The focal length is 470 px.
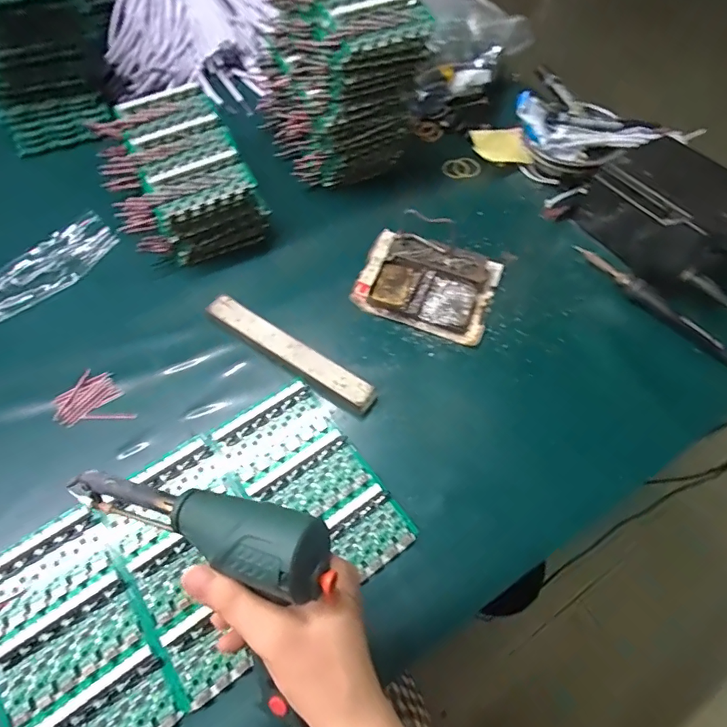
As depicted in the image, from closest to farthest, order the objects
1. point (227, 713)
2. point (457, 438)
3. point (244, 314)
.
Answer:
point (227, 713)
point (457, 438)
point (244, 314)

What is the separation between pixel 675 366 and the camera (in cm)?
47.0

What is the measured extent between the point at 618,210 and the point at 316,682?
527 millimetres

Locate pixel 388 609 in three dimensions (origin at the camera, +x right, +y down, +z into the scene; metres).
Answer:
(0.020, 0.195, 0.370)

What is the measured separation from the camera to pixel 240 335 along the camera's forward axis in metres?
0.488

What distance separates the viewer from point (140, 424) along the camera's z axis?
1.459ft

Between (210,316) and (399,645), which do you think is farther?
(210,316)

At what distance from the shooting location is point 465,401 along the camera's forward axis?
18.07 inches

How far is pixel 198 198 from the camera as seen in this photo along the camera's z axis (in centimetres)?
48.0

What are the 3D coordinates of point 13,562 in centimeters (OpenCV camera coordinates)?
(-28.0, 15.9, 37.4)

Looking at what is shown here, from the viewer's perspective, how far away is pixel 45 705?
32.9 cm

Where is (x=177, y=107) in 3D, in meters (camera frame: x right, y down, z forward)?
(-0.213, -0.293, 0.534)

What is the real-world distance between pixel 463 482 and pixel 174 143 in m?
0.463

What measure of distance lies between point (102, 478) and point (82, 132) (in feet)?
1.819

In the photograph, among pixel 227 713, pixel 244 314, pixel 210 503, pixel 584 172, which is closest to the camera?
pixel 210 503

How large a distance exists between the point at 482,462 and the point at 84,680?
352 mm

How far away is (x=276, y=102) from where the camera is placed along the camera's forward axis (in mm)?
576

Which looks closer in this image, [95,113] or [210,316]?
[210,316]

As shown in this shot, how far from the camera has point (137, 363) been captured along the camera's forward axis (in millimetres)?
478

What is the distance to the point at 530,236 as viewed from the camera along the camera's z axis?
56.9 centimetres

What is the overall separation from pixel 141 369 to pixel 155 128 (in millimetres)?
279

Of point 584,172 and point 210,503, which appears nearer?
point 210,503

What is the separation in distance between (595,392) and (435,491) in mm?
197
